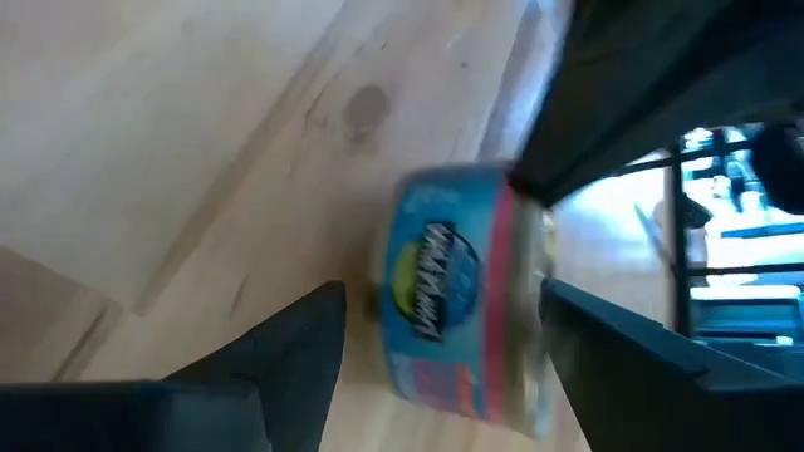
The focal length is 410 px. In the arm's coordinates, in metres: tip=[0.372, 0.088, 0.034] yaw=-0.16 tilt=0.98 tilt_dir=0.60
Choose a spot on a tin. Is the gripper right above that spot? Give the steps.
Tin: pixel (459, 308)
Going straight down, the gripper lands at: (450, 295)
Offset right in the picture ≈ -0.004 m
Offset up in the picture ≈ -0.004 m
Picture right, in the arm's axes = (cos(yaw), sin(yaw)) = (cos(-0.16), sin(-0.16)) = (0.987, -0.159)
Picture up, in the arm's axes = (-sin(yaw), cos(yaw)) = (0.159, 0.987)
Move = offset right × picture right + offset up × picture up = -0.004 × (0.987, -0.159) + (-0.004) × (0.159, 0.987) = (-0.005, -0.003) m
Goal = tip + move = (0.372, 0.088) + (-0.005, -0.003) = (0.367, 0.085) m
Distance to move = √((-0.005)² + (-0.003)²) = 0.006 m
Lined up (within 0.02 m)? 0.006 < 0.02, so yes
